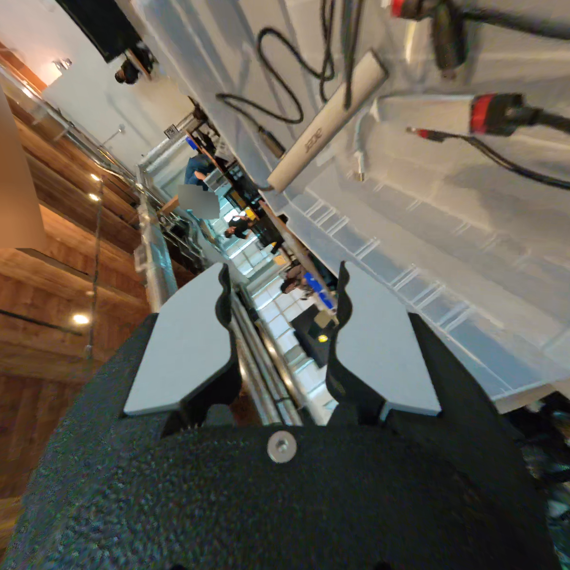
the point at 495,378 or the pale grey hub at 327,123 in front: the point at 495,378
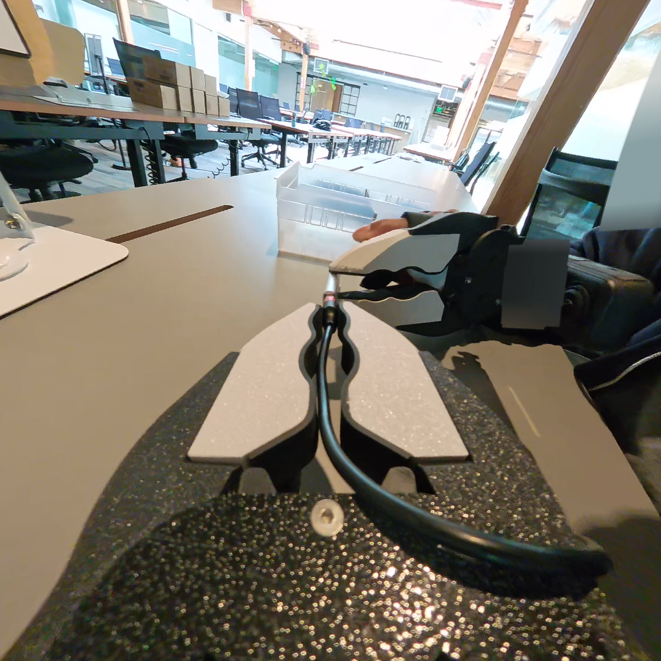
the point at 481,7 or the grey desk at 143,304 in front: the grey desk at 143,304
